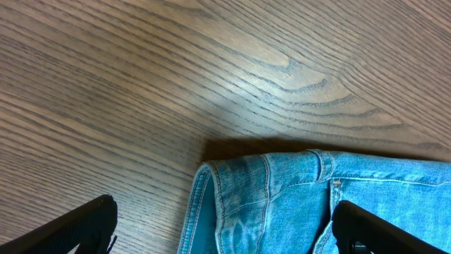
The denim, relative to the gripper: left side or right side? right
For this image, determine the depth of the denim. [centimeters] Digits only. 16.9
